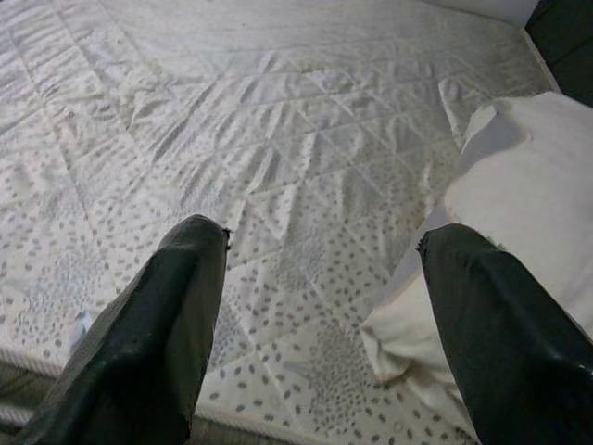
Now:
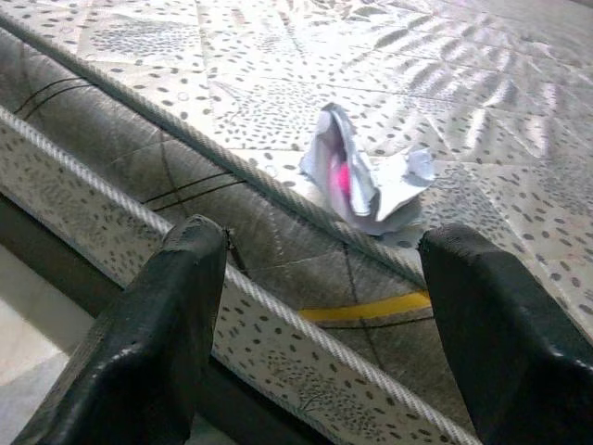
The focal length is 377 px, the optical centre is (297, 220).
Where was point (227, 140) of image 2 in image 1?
[23, 342]
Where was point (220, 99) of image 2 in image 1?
[12, 300]
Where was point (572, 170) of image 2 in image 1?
[304, 240]
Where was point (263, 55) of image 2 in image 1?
[48, 224]
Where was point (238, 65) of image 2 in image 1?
[26, 249]
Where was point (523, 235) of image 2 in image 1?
[249, 332]
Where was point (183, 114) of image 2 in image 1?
out of view
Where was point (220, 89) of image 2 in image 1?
[11, 288]
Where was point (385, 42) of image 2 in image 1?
[164, 149]
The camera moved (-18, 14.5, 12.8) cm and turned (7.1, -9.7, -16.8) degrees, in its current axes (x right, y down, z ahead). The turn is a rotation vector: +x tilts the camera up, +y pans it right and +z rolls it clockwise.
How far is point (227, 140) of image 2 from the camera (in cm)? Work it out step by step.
Match in image 1: (23, 342)
Lens distortion: small
Without the rotation = (23, 342) rotated by (-7.1, 9.7, 16.8) degrees = (76, 308)
Shift in y = 308 − 140 = 168 px
Pixels from centre = 308 − 220 = 88 px
Depth = (focal length × move down − pixels from centre × move ahead) / shift = (377 × 14.5 − 88 × 12.8) / 168 = (5466.5 − 1126.4) / 168 = 4340.1 / 168 = 25.8 cm
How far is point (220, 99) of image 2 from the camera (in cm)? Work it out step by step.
Match in image 1: (12, 300)
Lens distortion: small
Without the rotation = (12, 300) rotated by (-7.1, 9.7, 16.8) degrees = (81, 268)
Shift in y = 268 − 99 = 169 px
Pixels from centre = 268 − 220 = 48 px
Depth = (focal length × move down − pixels from centre × move ahead) / shift = (377 × 14.5 − 48 × 12.8) / 169 = (5466.5 − 614.4) / 169 = 4852.1 / 169 = 28.7 cm
